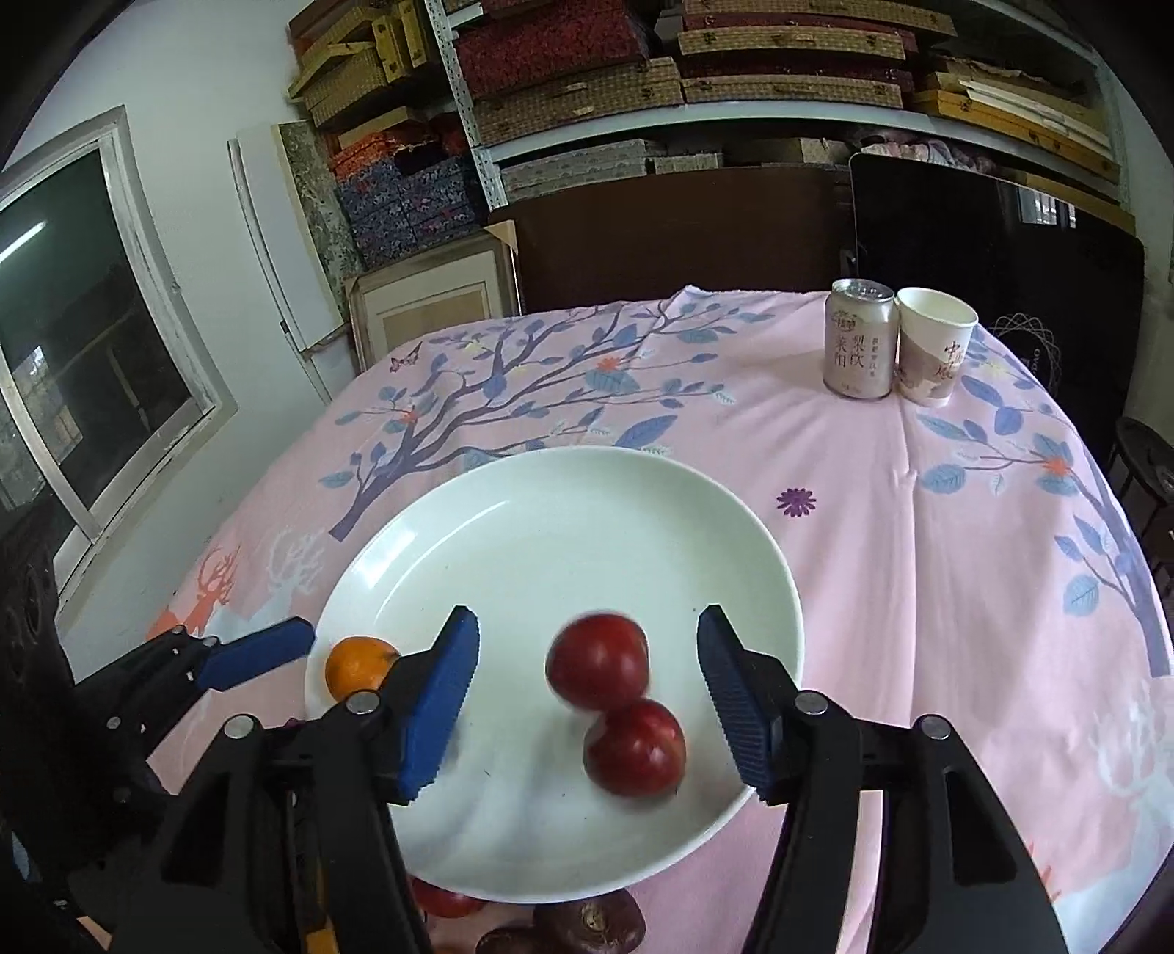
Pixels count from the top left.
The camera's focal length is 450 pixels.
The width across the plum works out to 39mm.
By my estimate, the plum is 157mm from the camera.
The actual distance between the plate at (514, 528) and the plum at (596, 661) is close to 145mm.
